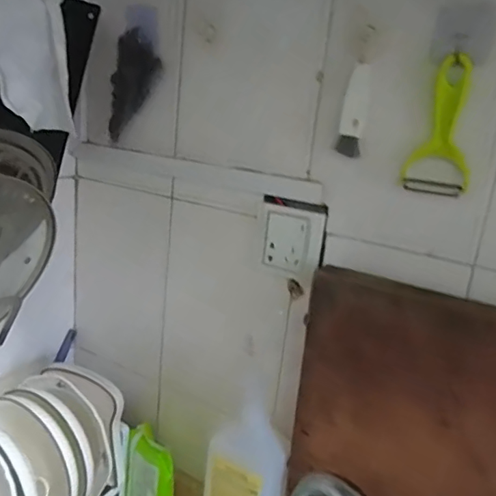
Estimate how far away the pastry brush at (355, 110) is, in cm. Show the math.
Edge pixels: (363, 63), (346, 156)
Physical span parallel to the image plane ≈ 10.2 cm
Span in the image = √((363 − 346)² + (156 − 63)²) = 95 px
Focal length ≈ 490 px
Depth = focal length × physical span / span in the image = 490 × 10.2 / 95 = 52.6 cm
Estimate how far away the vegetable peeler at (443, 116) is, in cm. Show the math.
Edge pixels: (446, 55), (442, 195)
Physical span parallel to the image plane ≈ 14.1 cm
Span in the image = √((446 − 442)² + (195 − 55)²) = 140 px
Depth = focal length × physical span / span in the image = 490 × 14.1 / 140 = 49.4 cm
